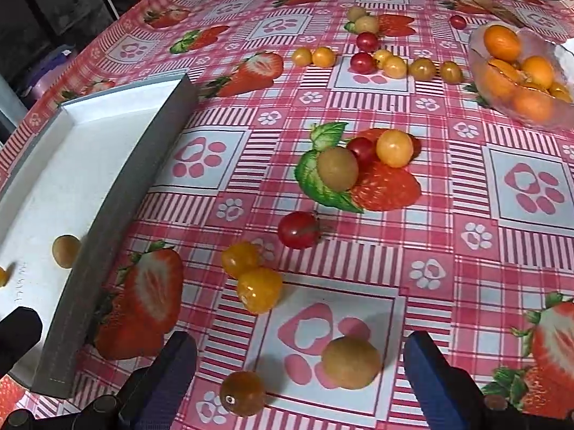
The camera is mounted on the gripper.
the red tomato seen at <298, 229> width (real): 0.024 m
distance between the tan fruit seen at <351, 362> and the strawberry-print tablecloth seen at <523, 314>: 0.100 m
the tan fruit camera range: 0.135 m
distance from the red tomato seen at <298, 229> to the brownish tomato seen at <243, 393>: 0.089 m
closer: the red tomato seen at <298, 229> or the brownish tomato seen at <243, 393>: The brownish tomato
